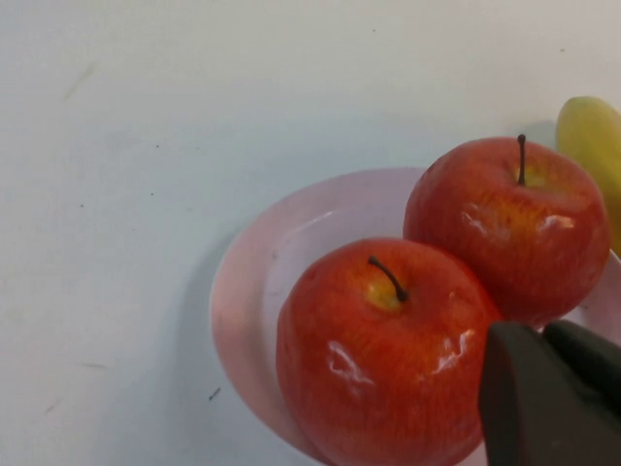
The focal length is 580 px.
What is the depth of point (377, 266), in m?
0.192
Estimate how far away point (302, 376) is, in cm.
18.4
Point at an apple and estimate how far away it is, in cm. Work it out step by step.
Position in the image: (507, 204)
Edges: (437, 159), (596, 283)
Apparent size = sqrt((596 - 437)^2 + (283 - 159)^2) = 202 px
Physical size: about 7.6 cm
Depth = focal length * physical size / apparent size = 580 * 7.6 / 202 = 21.8 cm
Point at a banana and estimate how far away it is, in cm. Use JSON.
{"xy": [587, 121], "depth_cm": 32.8}
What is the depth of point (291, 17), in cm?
53.3
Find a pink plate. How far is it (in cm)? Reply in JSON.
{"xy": [343, 209], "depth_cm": 32.1}
